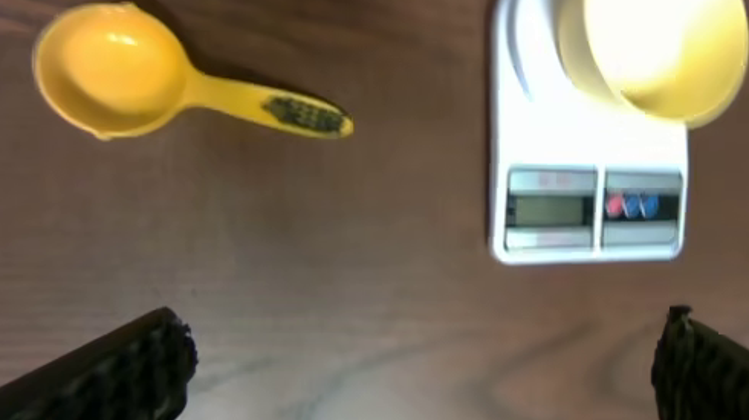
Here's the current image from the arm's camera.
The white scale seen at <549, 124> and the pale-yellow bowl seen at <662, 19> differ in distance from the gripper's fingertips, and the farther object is the pale-yellow bowl.
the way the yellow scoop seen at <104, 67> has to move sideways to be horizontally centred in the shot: right.
